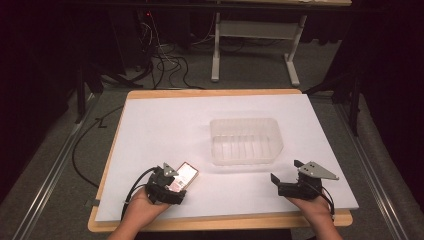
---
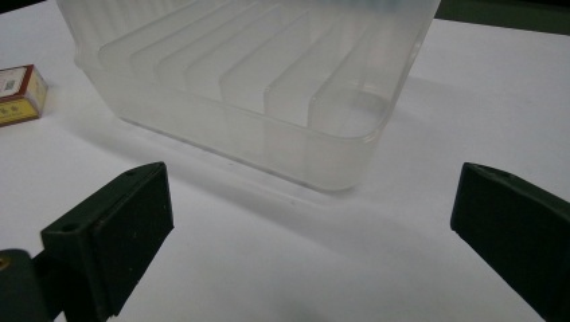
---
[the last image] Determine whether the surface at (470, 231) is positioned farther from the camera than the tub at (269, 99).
No

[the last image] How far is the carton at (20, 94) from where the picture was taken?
It's roughly 0.231 metres from the lens.

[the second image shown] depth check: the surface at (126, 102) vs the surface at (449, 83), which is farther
My answer is the surface at (449, 83).

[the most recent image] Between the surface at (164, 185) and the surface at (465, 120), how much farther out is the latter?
About 0.149 metres further away.

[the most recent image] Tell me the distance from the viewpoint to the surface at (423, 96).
0.256 metres from the camera.

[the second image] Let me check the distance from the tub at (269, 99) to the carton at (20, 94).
approx 0.216 metres

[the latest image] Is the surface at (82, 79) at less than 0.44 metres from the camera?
Yes

